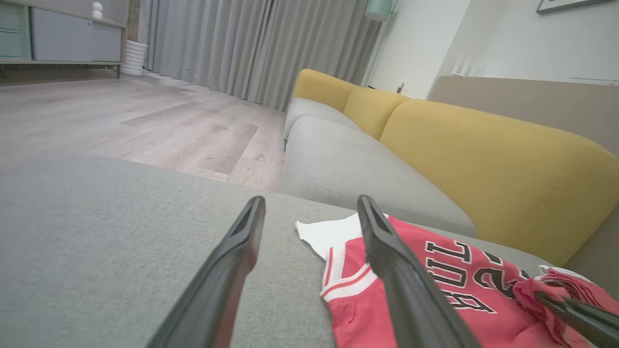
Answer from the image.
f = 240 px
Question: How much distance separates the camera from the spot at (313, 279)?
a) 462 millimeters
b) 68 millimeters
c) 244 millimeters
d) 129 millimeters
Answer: c

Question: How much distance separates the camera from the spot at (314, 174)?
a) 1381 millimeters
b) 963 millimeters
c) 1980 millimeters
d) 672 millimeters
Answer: d

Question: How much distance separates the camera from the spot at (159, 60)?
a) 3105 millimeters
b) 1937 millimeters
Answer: a

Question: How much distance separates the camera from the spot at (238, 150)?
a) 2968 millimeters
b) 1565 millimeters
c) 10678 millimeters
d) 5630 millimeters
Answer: b

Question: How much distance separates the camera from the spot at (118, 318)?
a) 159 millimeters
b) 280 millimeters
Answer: a

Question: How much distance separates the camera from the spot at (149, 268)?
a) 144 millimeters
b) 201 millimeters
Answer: b

